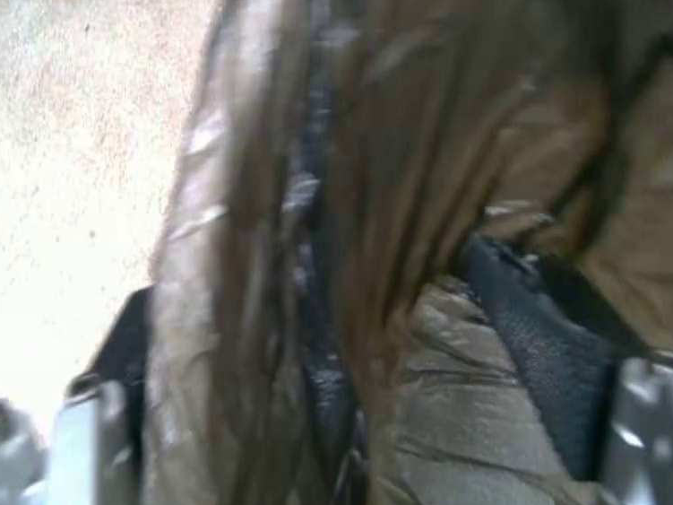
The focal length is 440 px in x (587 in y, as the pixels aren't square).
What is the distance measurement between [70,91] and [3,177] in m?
0.08

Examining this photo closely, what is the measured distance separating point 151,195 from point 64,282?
3.22 inches

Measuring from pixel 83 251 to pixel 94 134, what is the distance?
0.09 metres

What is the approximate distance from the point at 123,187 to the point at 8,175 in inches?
3.93

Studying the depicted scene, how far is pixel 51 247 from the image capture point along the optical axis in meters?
0.33

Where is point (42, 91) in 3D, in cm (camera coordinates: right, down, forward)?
(-26.5, -10.9, 38.1)

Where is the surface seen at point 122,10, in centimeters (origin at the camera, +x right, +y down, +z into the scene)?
(-20.8, -17.6, 41.6)

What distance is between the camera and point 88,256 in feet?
1.08

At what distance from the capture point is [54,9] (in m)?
0.41

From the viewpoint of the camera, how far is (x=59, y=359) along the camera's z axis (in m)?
0.30

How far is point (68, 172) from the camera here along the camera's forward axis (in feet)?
1.16

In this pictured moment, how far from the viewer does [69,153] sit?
14.17 inches

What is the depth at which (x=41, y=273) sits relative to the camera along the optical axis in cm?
32.4

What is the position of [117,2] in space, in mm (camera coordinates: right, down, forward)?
(-215, -184, 420)

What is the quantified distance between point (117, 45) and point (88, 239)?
6.05 inches

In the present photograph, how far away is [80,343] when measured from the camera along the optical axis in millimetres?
310

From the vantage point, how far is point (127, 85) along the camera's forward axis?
0.39 m
